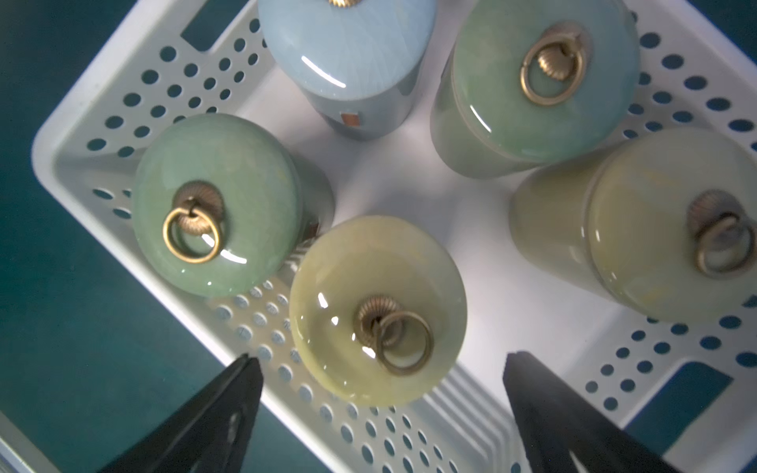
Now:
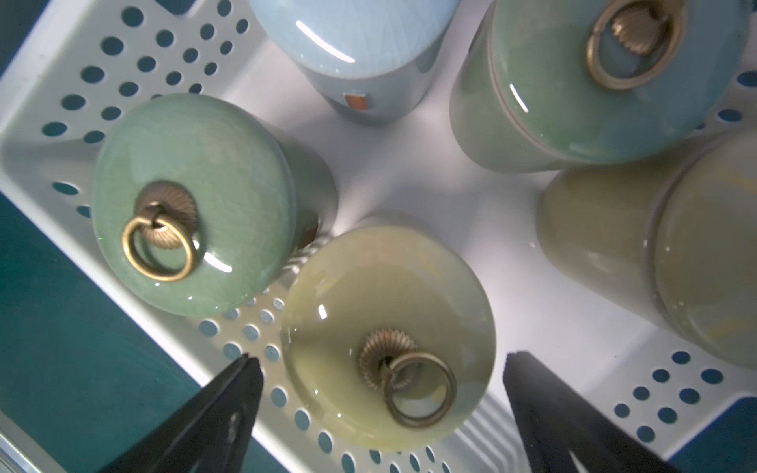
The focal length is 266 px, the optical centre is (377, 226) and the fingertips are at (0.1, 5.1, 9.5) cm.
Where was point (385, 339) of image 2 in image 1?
[376, 304]
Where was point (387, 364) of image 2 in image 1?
[377, 322]
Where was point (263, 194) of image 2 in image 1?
[276, 192]
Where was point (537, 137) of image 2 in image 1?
[495, 145]
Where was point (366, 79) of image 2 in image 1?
[357, 101]
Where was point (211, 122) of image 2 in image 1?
[234, 134]
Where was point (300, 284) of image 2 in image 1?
[303, 272]
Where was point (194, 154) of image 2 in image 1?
[221, 159]
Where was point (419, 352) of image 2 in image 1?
[403, 311]
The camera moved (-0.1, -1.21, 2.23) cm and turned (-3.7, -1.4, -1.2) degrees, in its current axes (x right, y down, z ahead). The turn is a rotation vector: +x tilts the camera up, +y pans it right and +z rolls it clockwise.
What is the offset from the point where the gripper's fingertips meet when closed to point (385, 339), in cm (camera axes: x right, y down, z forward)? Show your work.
In image 1: (376, 304)
Lens distortion: small
Without the rotation = (376, 304) rotated by (3.7, 1.4, 1.2) degrees = (381, 286)
Parallax in y = 286 - 339 = -53 px
Pixels from centre = 286 - 226 = 60 px
Depth = (focal length · move down - pixels from centre · move ahead) / parallax = (266 · (-1.21) - 60 · 2.23) / (-53) = (-321.86 - 133.8) / (-53) = -455.66 / (-53) = 8.6 cm
Right of the camera ≈ 0.3 cm
Down from the camera ≈ 3.4 cm
Offset = (right, down, depth) - fingertips = (0.3, 3.4, 8.6) - (0.1, 5.1, 9.5) = (0.2, -1.7, -0.9) cm
Would closing now pinch that exact spot? no
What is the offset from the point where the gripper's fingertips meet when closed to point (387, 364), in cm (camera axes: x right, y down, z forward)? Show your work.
In image 1: (377, 322)
Lens distortion: small
Without the rotation = (377, 322) rotated by (3.7, 1.4, 1.2) degrees = (382, 303)
Parallax in y = 303 - 364 = -61 px
Pixels from centre = 303 - 226 = 77 px
Depth = (focal length · move down - pixels from centre · move ahead) / parallax = (266 · (-1.21) - 77 · 2.23) / (-61) = (-321.86 - 171.71) / (-61) = -493.57 / (-61) = 8.1 cm
Right of the camera ≈ 0.3 cm
Down from the camera ≈ 3.9 cm
Offset = (right, down, depth) - fingertips = (0.3, 3.9, 8.1) - (0.1, 5.1, 9.5) = (0.2, -1.2, -1.4) cm
Would closing now pinch that exact spot? maybe
